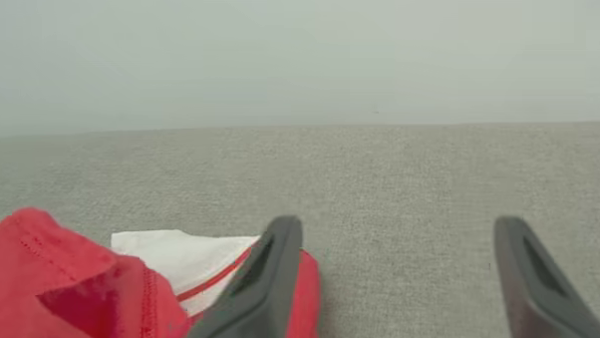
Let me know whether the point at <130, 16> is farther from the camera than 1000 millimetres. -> no
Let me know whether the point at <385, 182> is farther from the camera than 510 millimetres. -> no
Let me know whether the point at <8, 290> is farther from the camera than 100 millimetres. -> yes
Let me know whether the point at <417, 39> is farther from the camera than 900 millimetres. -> no
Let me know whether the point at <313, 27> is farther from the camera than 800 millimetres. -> no
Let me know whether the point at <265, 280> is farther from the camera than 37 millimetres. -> yes
